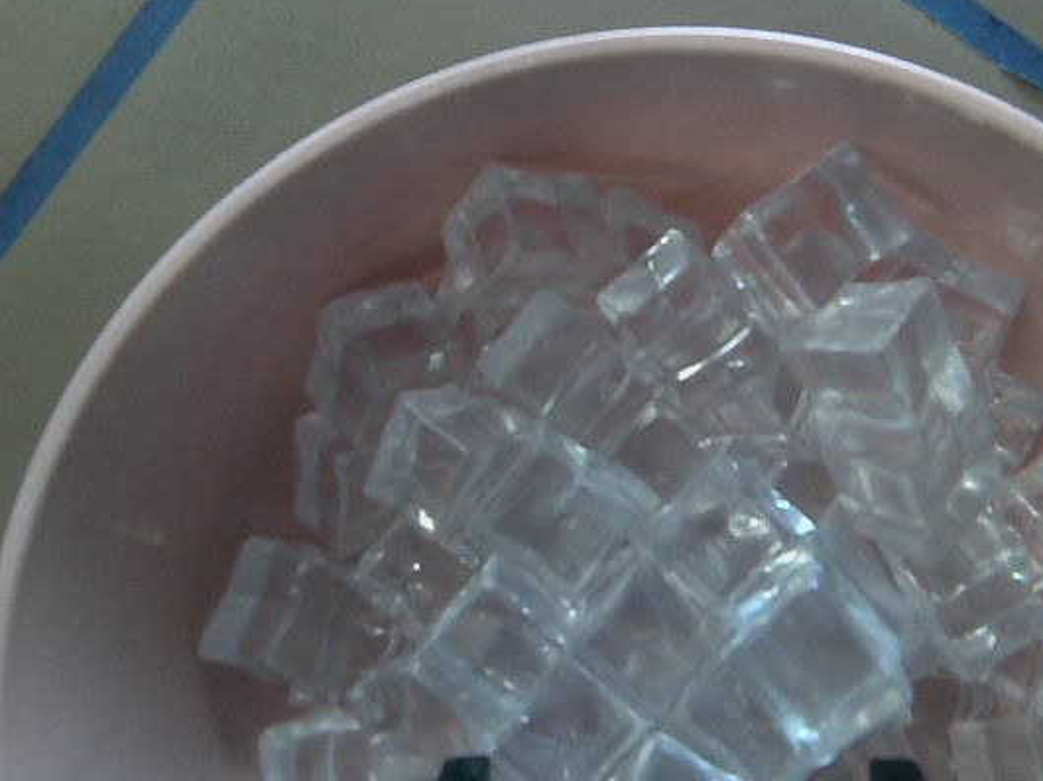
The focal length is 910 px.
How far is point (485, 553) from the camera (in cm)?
16.9
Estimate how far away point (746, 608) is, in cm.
16.1
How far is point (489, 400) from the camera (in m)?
0.172
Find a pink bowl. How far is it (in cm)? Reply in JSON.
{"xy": [162, 461], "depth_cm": 15.4}
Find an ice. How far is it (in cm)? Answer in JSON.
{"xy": [809, 235], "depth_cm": 16.2}
